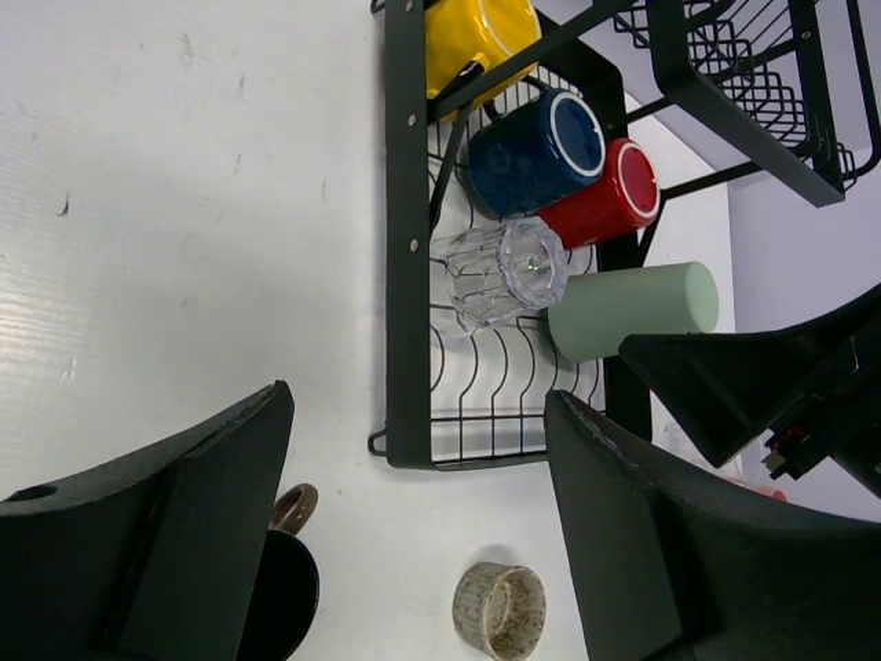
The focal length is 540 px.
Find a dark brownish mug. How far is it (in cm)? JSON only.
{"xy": [282, 606], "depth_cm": 27.3}
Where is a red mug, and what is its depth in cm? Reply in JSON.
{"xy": [620, 205], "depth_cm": 46.9}
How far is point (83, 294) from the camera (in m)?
0.295
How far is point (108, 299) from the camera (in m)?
0.303
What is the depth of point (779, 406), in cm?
22.6
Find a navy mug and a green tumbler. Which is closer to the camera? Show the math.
Navy mug: pixel (540, 152), depth ≈ 41.8 cm
Green tumbler: pixel (610, 306), depth ≈ 46.9 cm
Compare the depths: 41.8 < 46.9
Answer: navy mug
